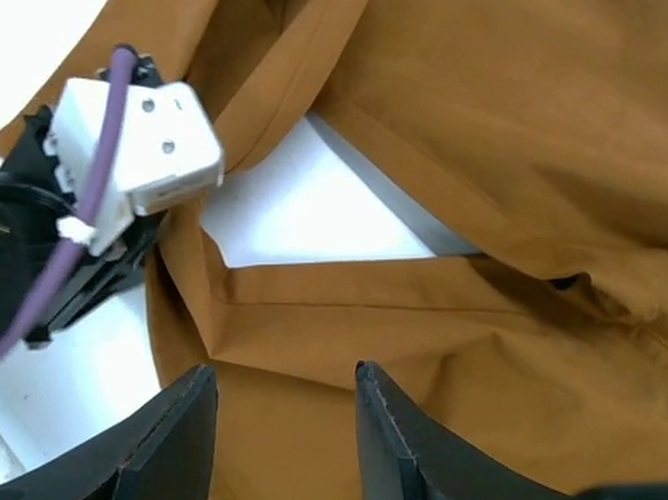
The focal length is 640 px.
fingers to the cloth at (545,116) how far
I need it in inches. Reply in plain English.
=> Distance is 10.8 inches.
